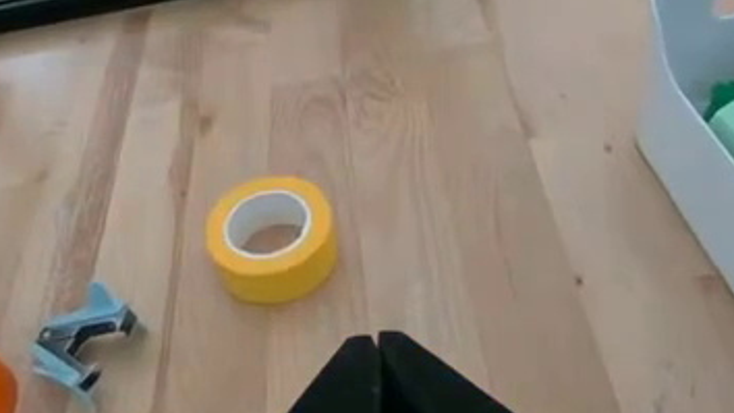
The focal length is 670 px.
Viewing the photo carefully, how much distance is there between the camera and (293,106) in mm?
408

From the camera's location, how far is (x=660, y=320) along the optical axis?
0.288 metres

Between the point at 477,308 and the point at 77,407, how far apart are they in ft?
0.609

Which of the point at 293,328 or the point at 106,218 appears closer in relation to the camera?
the point at 293,328

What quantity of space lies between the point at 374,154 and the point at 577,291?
131 millimetres

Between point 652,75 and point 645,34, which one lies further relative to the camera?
point 645,34

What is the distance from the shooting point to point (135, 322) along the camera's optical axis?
0.315m

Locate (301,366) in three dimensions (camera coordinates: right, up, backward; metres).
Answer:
(-0.029, -0.070, -0.291)

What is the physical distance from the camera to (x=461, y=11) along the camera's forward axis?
45.0 cm

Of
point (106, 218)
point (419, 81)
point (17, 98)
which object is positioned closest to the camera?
point (106, 218)

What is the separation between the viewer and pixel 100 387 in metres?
0.294

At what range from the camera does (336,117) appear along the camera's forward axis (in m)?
0.396

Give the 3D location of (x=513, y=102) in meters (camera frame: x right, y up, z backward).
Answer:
(0.080, 0.057, -0.386)

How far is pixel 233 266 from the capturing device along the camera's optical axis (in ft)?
1.001

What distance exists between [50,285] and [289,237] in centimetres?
13.0

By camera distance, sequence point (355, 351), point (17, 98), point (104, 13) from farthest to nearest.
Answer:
1. point (104, 13)
2. point (17, 98)
3. point (355, 351)

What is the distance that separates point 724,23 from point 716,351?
0.500ft

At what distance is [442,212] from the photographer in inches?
13.35

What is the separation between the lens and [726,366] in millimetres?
272

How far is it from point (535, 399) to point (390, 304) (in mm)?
75

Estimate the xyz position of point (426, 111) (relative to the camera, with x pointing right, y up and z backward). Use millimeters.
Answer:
(33, 54, -391)

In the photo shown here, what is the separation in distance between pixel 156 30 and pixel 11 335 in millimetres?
254
